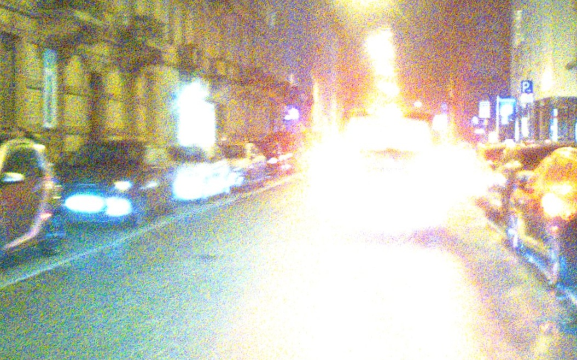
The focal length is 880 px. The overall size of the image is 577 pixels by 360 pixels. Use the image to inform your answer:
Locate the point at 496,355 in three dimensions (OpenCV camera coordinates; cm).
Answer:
(151, 121, 635)

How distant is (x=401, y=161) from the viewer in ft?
43.5

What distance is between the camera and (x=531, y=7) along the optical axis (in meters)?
47.8

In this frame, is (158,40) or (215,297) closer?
(215,297)

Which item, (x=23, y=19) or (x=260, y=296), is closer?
(x=260, y=296)

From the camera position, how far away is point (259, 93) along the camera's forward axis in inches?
2216

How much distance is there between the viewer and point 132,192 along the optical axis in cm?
1555

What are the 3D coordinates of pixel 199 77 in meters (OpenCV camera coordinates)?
(-3.48, -3.85, 34.76)

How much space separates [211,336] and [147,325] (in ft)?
2.26

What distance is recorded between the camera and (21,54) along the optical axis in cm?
2204

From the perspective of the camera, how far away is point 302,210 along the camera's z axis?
59.3 feet

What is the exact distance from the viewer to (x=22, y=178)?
35.2 feet

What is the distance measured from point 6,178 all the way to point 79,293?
2.21m

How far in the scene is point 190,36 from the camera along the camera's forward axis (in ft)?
127

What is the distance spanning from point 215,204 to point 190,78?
593 inches

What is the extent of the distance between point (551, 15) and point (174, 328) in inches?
1451

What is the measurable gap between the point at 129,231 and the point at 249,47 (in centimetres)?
4039

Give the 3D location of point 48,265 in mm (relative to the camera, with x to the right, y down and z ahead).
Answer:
(-2939, 996, 11108)

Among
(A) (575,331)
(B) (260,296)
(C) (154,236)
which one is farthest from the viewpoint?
(C) (154,236)

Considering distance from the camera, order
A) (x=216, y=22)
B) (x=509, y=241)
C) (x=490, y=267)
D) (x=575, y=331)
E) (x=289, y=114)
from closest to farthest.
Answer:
1. (x=575, y=331)
2. (x=490, y=267)
3. (x=509, y=241)
4. (x=216, y=22)
5. (x=289, y=114)

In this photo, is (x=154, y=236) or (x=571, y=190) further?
(x=154, y=236)

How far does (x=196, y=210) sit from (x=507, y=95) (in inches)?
594

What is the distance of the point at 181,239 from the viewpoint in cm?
1330
